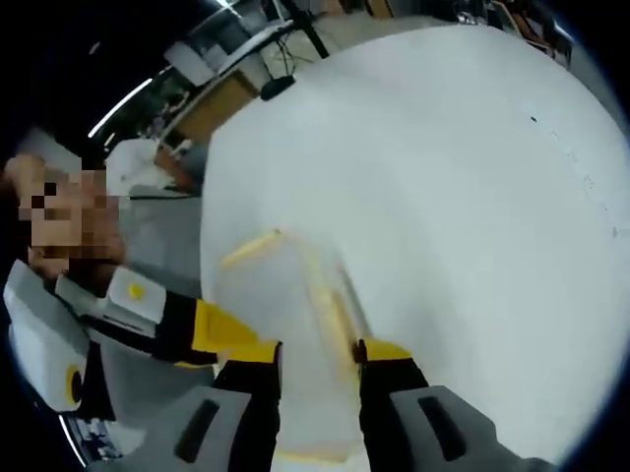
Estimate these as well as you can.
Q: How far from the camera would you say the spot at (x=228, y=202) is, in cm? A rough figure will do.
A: Approximately 33 cm.
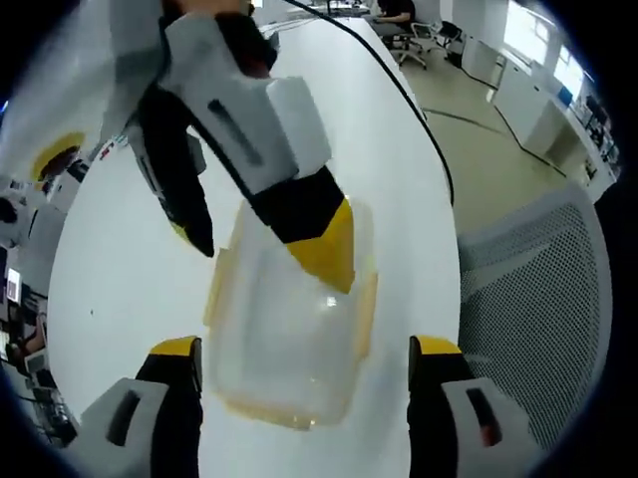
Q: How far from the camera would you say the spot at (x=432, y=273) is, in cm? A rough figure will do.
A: Approximately 20 cm.
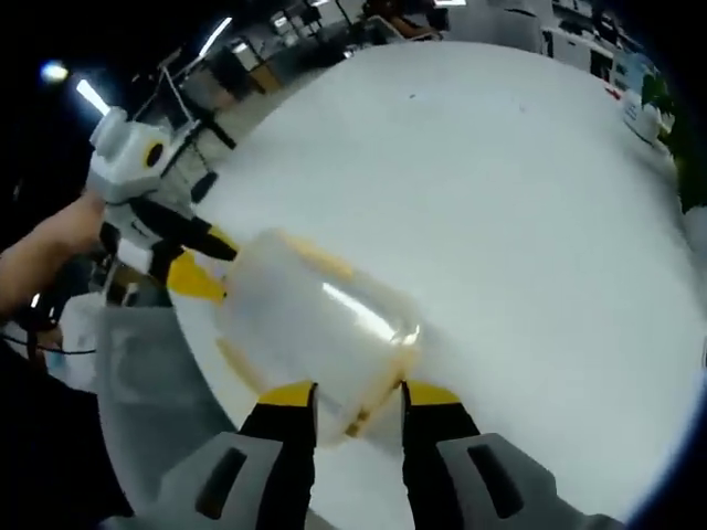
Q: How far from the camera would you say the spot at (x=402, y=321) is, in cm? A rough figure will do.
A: Approximately 20 cm.
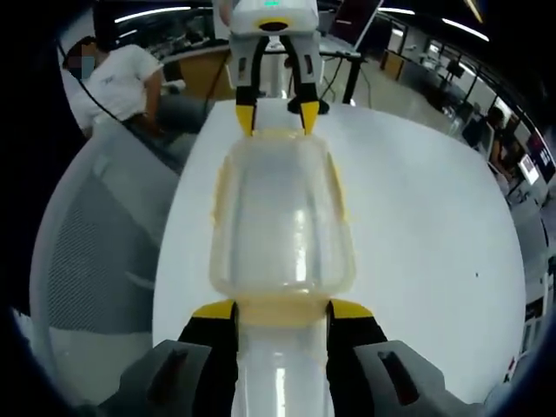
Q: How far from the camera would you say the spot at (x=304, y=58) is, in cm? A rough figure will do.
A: Approximately 14 cm.
